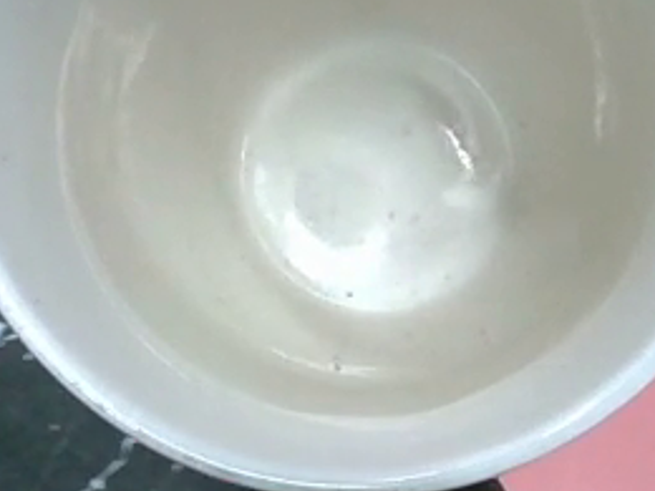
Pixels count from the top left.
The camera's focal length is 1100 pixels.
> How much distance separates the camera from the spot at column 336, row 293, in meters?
The depth is 0.137 m.
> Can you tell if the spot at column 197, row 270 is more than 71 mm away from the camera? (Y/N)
Y.
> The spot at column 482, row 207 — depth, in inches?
Its depth is about 5.4 in.
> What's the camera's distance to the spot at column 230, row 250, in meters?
I'd say 0.135 m.
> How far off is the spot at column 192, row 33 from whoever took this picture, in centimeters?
The depth is 13.1 cm.
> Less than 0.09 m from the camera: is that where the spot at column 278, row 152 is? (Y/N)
N.
